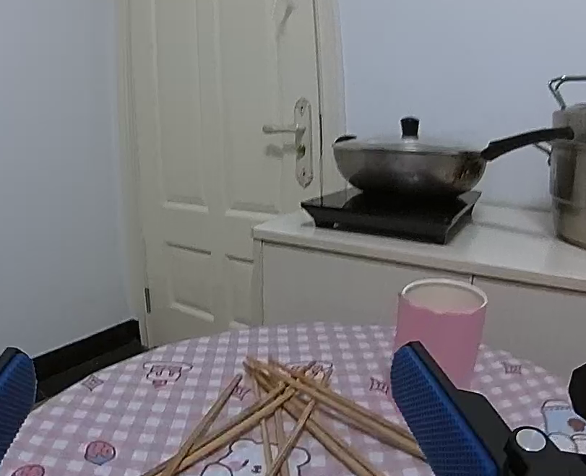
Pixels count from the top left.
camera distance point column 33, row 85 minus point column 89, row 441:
40.4 inches
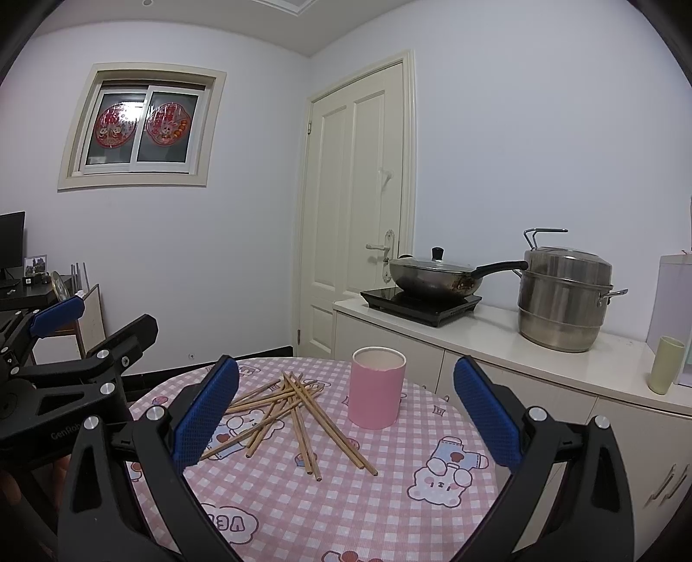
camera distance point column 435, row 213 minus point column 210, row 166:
-13.3 inches
